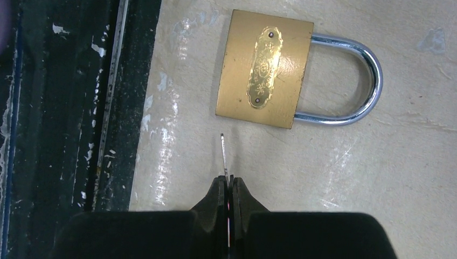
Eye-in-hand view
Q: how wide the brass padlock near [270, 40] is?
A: ~6.0 centimeters.
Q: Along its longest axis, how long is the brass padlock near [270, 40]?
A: ~10.3 centimeters.
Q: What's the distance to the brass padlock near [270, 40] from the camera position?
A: ~13.8 centimeters.
